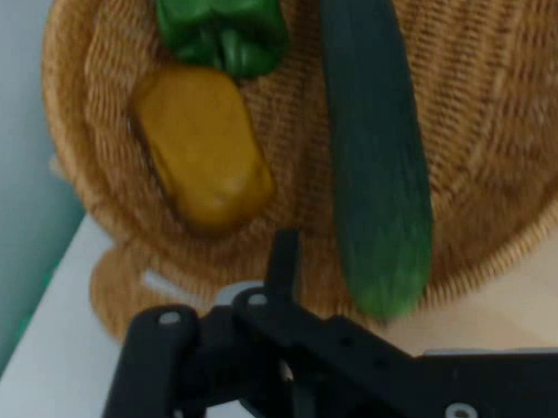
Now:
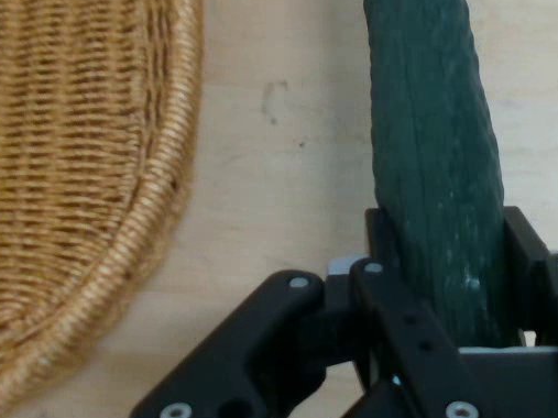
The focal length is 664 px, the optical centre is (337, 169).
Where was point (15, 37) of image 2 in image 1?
[407, 4]
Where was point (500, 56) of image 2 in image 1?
out of view
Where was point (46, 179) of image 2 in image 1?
hidden
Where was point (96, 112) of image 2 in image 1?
[460, 91]
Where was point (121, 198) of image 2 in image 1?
[465, 168]
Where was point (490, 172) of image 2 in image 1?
out of view
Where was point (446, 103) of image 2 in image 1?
out of view
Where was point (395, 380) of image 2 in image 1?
on the gripper
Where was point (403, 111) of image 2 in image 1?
out of view
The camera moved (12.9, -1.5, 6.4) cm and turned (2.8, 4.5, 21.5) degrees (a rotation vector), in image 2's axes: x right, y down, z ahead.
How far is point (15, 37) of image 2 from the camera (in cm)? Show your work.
Match in image 1: (407, 4)
Lens distortion: small
Without the rotation = (407, 4) rotated by (-2.8, -4.5, -21.5) degrees = (297, 33)
Disparity in x = 297 − 15 = 282 px
Pixels from centre = 297 − 337 = -40 px
Depth = (focal length × move right − pixels from centre × move ahead) ÷ disparity = (664 × 12.9 − (-40) × 6.4) ÷ 282 = (8565.6 − (-256)) ÷ 282 = 8821.6 ÷ 282 = 31.3 cm
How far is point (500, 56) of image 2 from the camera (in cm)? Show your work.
Match in image 1: out of view, so can't triangulate
Estimated depth ≈ 28.9 cm
